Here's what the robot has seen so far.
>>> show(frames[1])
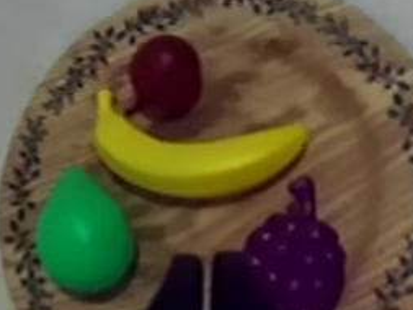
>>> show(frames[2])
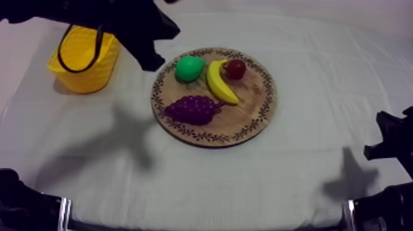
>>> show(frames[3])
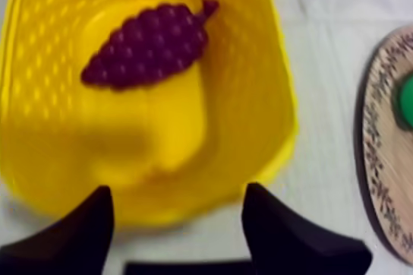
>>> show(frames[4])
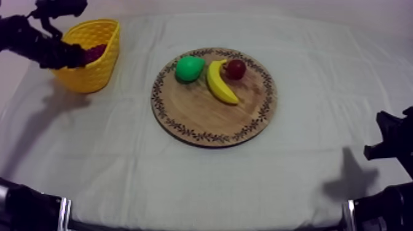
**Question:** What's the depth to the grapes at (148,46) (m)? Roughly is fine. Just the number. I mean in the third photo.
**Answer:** 0.23

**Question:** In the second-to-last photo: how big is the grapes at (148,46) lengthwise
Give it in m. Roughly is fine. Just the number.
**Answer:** 0.13

